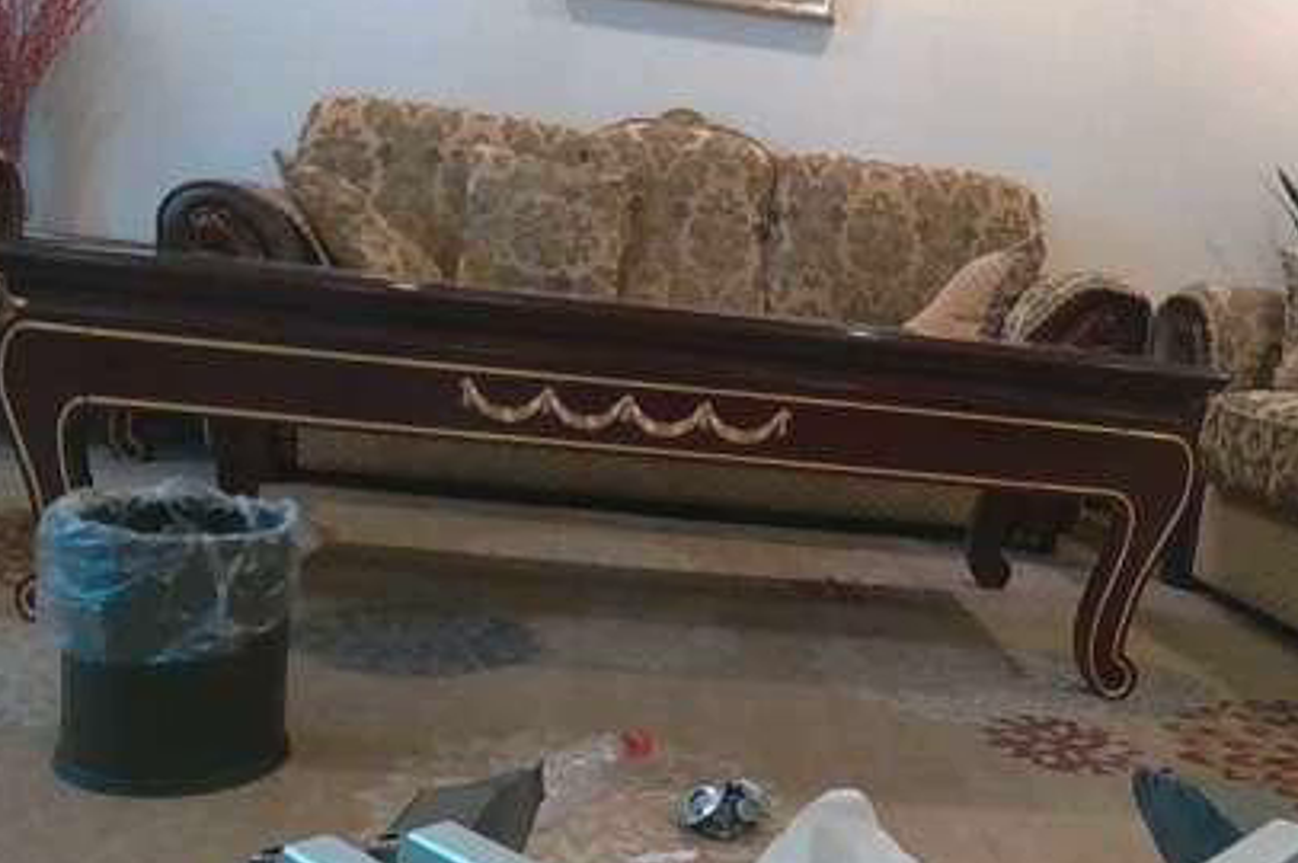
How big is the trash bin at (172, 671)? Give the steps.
Actual span ≈ 33.6 cm
Endpoints: (172, 484), (172, 794)
Span in the image = 794 − 484 = 310 px
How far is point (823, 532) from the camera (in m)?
3.000
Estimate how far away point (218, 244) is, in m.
2.699
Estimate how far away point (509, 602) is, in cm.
207.1
